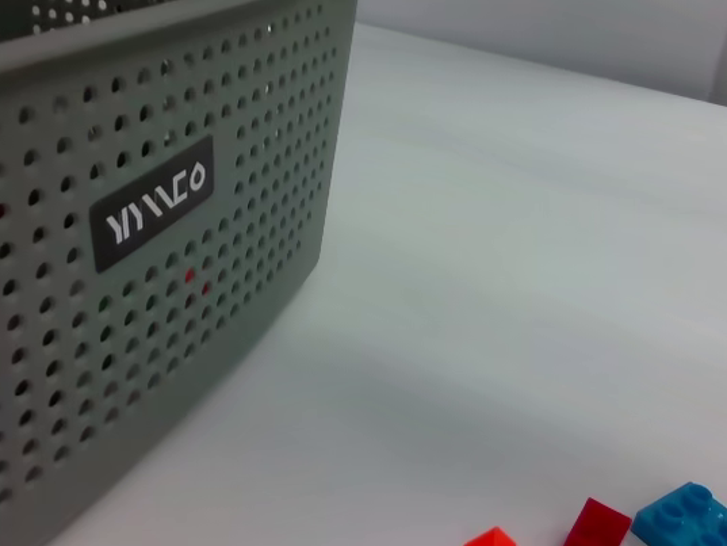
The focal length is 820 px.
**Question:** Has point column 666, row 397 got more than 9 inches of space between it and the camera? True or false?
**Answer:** True.

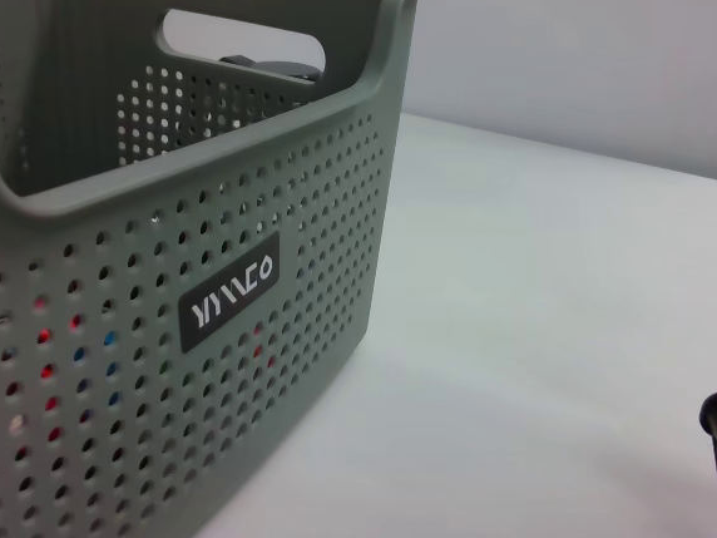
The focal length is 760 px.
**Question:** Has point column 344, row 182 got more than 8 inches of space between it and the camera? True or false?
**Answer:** True.

